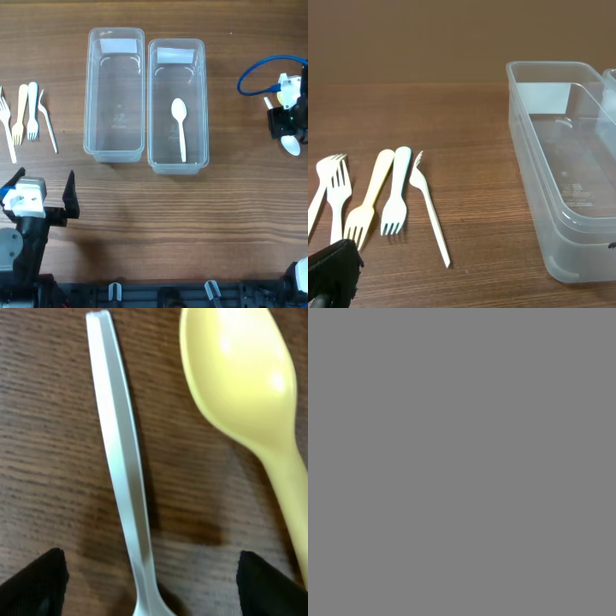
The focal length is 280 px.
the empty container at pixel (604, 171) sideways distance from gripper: 0.15 meters to the right
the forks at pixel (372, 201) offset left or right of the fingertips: 0.14 meters to the left
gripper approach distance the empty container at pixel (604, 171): 0.26 meters
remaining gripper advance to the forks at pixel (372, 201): 0.19 meters
